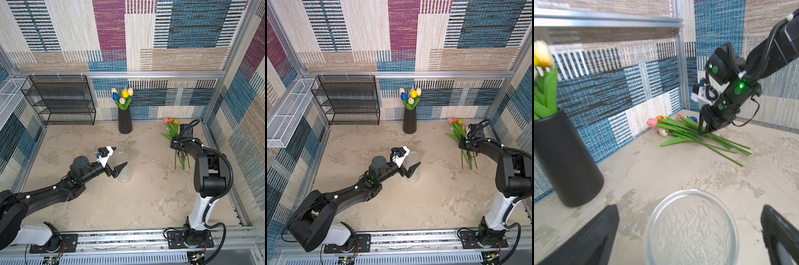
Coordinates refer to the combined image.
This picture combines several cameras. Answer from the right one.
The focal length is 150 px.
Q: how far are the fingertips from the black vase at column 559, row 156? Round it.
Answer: approx. 33 centimeters
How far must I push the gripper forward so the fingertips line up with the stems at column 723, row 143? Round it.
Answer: approx. 37 centimeters
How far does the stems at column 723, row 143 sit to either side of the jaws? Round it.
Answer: 13 centimeters right
